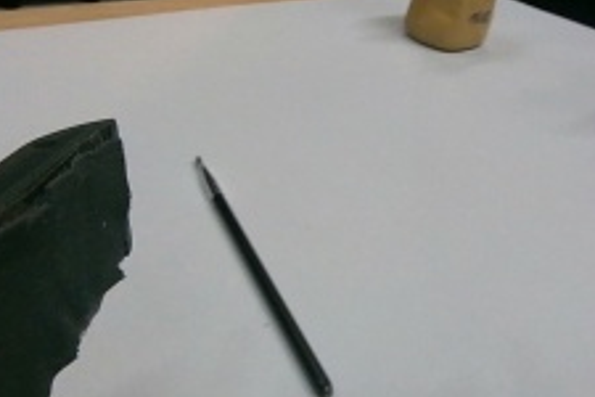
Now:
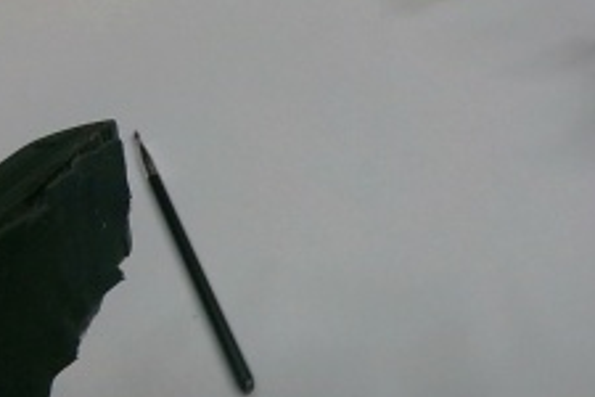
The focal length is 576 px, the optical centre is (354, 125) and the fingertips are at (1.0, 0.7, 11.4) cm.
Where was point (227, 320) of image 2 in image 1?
[301, 330]
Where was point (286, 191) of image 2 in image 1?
[347, 217]
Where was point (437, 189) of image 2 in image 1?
[489, 223]
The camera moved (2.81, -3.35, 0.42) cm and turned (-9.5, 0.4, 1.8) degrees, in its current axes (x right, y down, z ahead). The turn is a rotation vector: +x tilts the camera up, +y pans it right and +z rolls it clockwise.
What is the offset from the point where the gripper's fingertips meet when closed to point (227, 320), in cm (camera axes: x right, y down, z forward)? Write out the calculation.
Same point in image 1: (301, 330)
Lens distortion: small
Corrected for the turn = (301, 330) rotated by (9.5, -0.4, -1.8) degrees = (304, 229)
Disparity in y = 229 - 320 = -91 px
Pixels from centre = 229 - 125 = 104 px
Depth = (focal length × move down - pixels from centre × move ahead) / disparity = (576 × (-3.35) - 104 × 0.42) / (-91) = (-1929.6 - 43.68) / (-91) = -1973.28 / (-91) = 21.7 cm
Right of the camera = (x - centre x) × depth / focal length = (227 - 354) × 21.7 / 576 = -4.8 cm
Down from the camera = (y - centre y) × depth / focal length = (320 - 125) × 21.7 / 576 = 7.3 cm
Offset = (right, down, depth) - fingertips = (-4.8, 7.3, 21.7) - (1.0, 0.7, 11.4) = (-5.8, 6.6, 10.3) cm
Between the fingers? no
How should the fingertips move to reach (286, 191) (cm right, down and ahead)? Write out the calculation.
Same point in image 1: (347, 217)
Lens distortion: small
Corrected for the turn = (347, 217) rotated by (9.5, -0.4, -1.8) degrees = (344, 121)
Disparity in y = 121 - 191 = -70 px
Pixels from centre = 121 - 125 = -4 px
Depth = (focal length × move down - pixels from centre × move ahead) / disparity = (576 × (-3.35) - (-4) × 0.42) / (-70) = (-1929.6 - (-1.68)) / (-70) = -1927.92 / (-70) = 27.5 cm
Right of the camera = (x - centre x) × depth / focal length = (286 - 354) × 27.5 / 576 = -3.2 cm
Down from the camera = (y - centre y) × depth / focal length = (191 - 125) × 27.5 / 576 = 3.2 cm
Offset = (right, down, depth) - fingertips = (-3.2, 3.2, 27.5) - (1.0, 0.7, 11.4) = (-4.2, 2.5, 16.1) cm
Between the fingers? no
